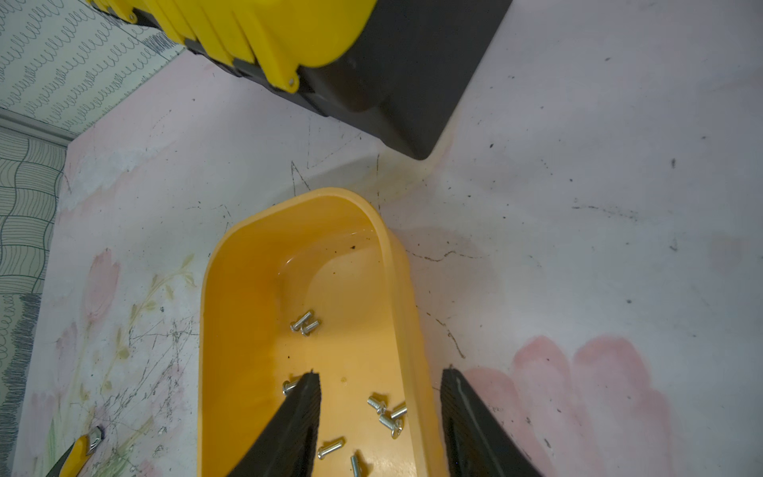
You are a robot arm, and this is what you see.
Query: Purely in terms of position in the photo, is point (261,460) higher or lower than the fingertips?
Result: Lower.
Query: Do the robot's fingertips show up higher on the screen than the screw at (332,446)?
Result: Yes.
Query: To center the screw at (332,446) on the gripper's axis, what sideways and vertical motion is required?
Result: Left by 35 millimeters / down by 140 millimeters.
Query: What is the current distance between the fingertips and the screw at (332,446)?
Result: Approximately 154 millimeters.
